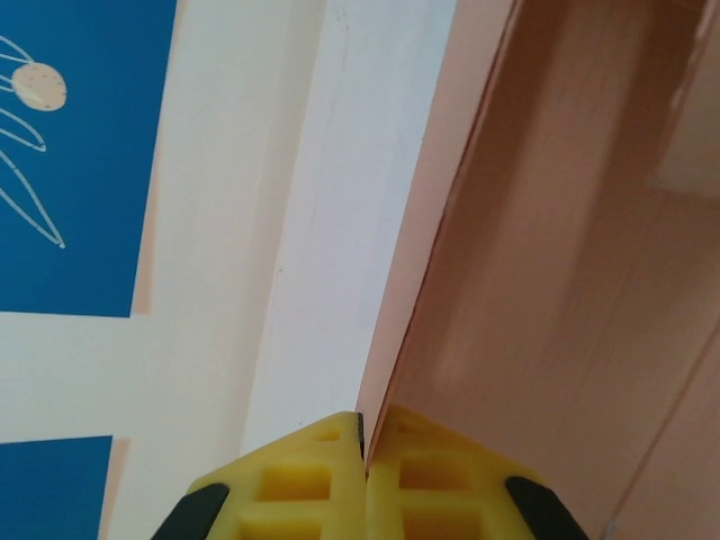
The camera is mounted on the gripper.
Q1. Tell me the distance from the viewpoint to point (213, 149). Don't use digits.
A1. Forty-three centimetres.

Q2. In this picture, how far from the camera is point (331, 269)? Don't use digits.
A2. Thirty-five centimetres.

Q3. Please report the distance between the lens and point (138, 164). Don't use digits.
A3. Forty centimetres.

